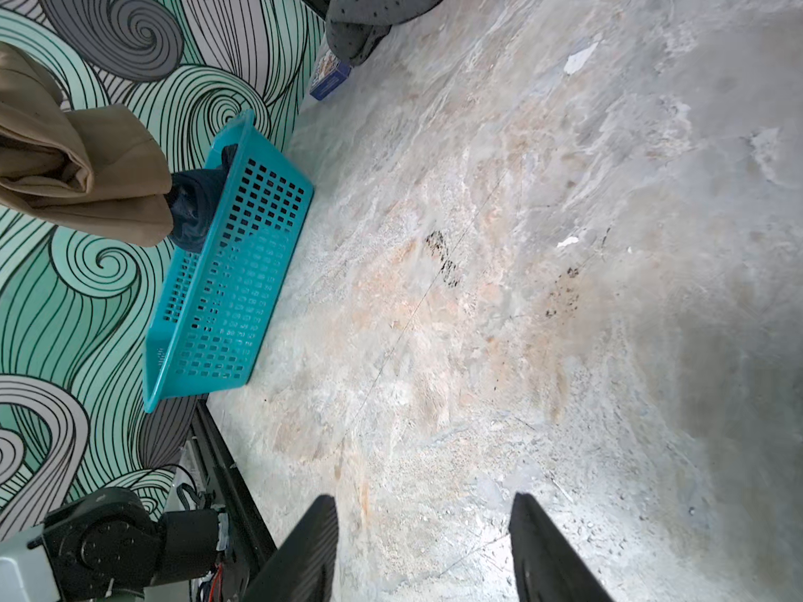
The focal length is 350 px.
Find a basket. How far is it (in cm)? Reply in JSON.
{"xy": [223, 305], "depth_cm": 42.4}
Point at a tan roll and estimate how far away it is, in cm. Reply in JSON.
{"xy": [65, 164], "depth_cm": 29.6}
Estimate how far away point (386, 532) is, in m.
0.234
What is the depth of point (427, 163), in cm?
30.7
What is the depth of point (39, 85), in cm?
28.6
